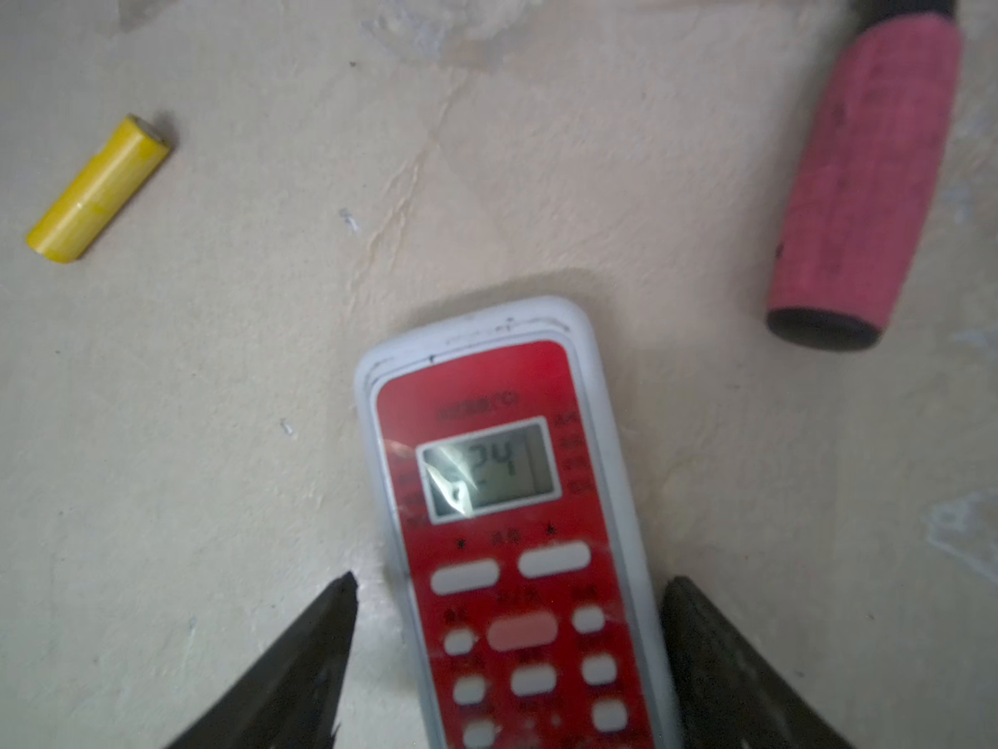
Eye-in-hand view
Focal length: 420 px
In real life, the yellow battery near <136, 149> is about four centimetres long.
